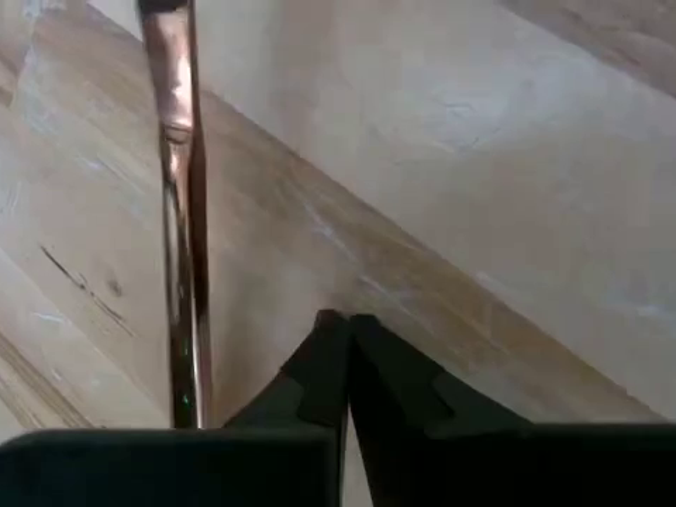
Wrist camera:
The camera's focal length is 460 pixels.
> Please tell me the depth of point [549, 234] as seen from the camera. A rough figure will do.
Roughly 9 cm.
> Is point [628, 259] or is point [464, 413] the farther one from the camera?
Point [628, 259].
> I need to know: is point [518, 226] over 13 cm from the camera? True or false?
False.
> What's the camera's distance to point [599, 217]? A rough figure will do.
Roughly 9 cm.
